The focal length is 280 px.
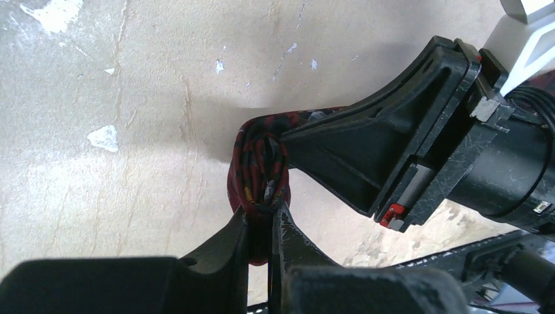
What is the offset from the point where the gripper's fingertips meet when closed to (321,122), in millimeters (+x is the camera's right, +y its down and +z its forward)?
(34, -50, 36)

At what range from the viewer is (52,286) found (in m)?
0.032

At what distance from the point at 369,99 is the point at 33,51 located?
188 millimetres

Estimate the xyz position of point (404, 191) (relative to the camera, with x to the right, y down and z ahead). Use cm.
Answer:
(6.7, 1.8, 15.3)

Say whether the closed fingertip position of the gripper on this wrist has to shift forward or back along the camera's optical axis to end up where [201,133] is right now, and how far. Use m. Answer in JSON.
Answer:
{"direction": "forward", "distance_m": 0.048}

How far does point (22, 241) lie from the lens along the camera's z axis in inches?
6.98

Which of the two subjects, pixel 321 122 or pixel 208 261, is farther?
pixel 321 122

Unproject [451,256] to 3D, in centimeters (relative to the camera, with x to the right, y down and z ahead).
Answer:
(23.8, 13.5, 39.1)

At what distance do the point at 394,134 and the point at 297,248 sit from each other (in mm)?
95

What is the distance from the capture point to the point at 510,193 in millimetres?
136

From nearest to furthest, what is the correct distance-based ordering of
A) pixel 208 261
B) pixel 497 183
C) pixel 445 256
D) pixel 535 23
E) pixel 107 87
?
pixel 208 261 → pixel 535 23 → pixel 497 183 → pixel 107 87 → pixel 445 256

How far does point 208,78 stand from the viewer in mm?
185

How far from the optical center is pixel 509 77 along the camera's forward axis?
11.6 centimetres

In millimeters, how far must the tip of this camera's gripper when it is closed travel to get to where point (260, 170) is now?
23

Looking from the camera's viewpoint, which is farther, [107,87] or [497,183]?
[107,87]

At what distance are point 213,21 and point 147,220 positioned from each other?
14.5 cm

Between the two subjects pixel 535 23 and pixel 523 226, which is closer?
pixel 535 23

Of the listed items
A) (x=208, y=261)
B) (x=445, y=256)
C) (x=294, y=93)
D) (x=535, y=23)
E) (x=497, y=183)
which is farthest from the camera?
(x=445, y=256)

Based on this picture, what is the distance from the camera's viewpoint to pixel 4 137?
0.155 meters

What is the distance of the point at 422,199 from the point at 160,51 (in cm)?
17.2

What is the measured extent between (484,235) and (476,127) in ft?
1.297

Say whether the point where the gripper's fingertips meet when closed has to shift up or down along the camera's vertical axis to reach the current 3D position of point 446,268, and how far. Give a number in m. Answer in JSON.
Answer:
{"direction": "down", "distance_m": 0.131}

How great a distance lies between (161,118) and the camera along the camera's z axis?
183 millimetres

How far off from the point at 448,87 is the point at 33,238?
0.253m

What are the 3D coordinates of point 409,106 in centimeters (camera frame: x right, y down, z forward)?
(6.2, -2.6, 13.7)

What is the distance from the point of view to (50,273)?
3.3 centimetres

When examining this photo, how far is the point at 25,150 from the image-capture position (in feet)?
0.527
